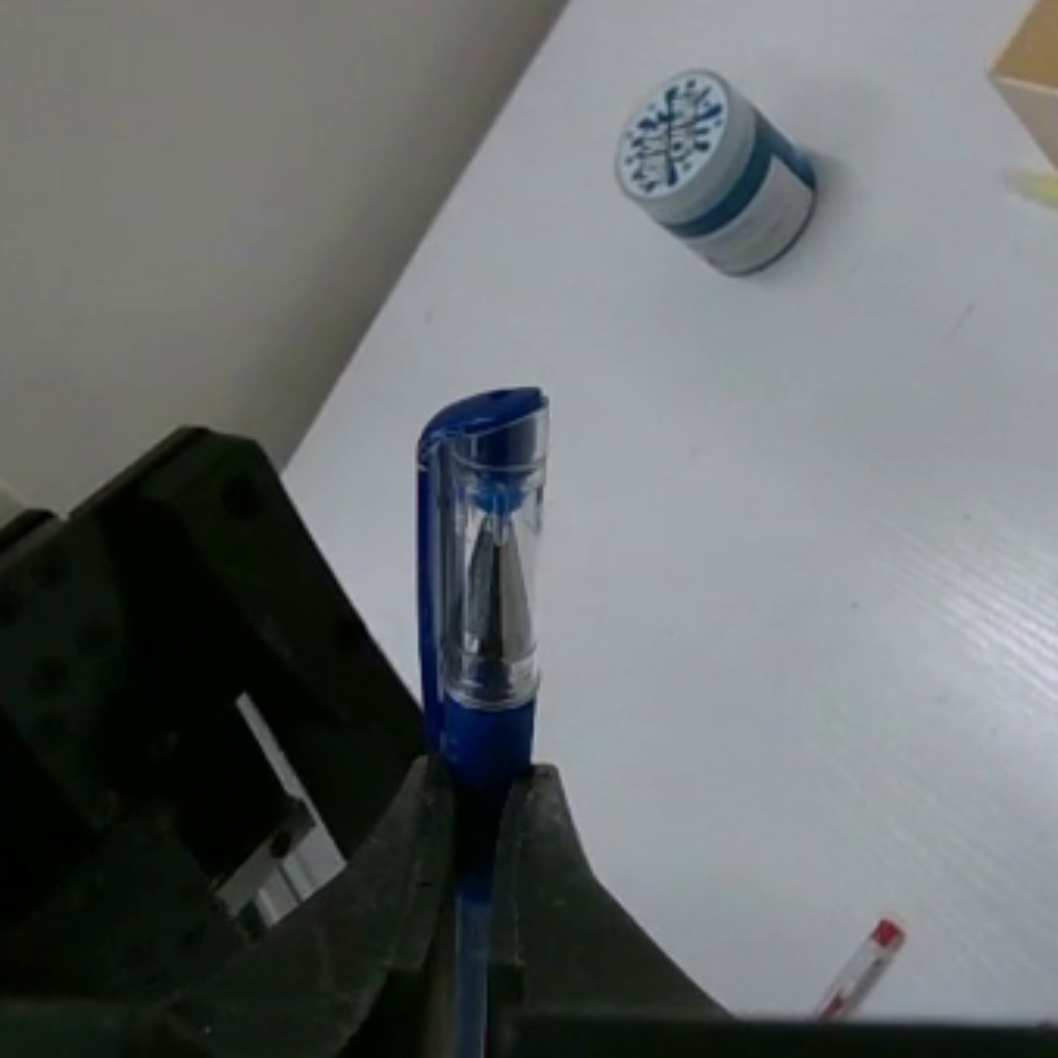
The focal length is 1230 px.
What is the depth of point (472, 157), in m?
0.807
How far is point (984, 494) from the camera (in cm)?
46.8
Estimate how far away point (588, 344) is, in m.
0.643
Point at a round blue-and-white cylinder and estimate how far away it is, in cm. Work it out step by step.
Position in the image: (706, 163)
Edge pixels: (645, 103), (788, 247)
Span in pixels = sqrt((788 - 645)^2 + (247 - 103)^2) = 203 px
Real span: about 9.1 cm
Distance = focal length * real span / span in pixels = 1230 * 9.1 / 203 = 55.1 cm
